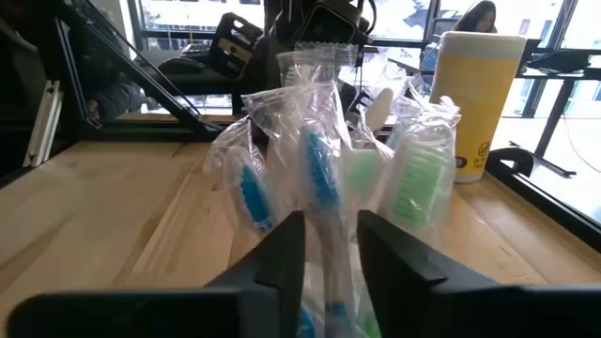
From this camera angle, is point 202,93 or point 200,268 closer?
point 200,268

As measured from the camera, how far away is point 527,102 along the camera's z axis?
3.275 metres

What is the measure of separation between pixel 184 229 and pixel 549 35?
4170 mm

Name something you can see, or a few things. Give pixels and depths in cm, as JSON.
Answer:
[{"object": "wrapped brush", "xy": [319, 192], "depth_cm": 12.2}]

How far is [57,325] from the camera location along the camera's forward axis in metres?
0.035

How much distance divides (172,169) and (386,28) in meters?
3.374

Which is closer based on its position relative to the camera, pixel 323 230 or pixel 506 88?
pixel 323 230

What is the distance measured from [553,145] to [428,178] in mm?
3530

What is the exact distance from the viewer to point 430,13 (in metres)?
3.211

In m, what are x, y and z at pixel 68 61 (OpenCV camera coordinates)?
(-0.391, -0.175, 0.492)

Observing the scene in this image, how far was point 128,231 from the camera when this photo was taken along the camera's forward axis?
0.329 meters

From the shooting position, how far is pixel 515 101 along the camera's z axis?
3.310 m

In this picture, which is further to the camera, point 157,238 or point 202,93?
point 202,93

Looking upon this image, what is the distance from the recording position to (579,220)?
0.359m

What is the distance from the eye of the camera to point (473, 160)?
450mm

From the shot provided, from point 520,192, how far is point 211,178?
0.454m

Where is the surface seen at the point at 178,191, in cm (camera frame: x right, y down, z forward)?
(-17.3, 3.0, 41.1)

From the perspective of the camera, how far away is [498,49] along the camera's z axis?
0.385 meters
